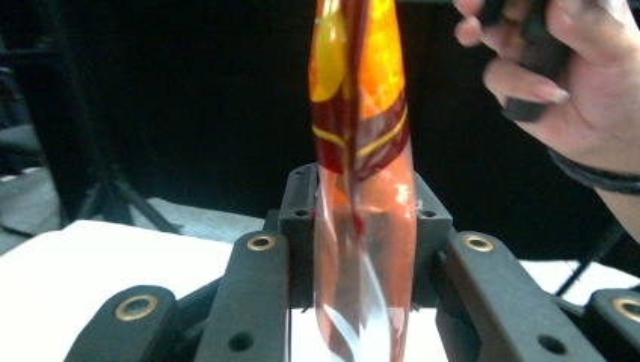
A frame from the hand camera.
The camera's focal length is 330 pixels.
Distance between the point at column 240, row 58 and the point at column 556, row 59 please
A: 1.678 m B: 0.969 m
B
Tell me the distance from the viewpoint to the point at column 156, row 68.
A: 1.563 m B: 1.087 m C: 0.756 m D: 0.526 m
B
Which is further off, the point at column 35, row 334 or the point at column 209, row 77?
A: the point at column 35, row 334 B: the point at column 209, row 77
B
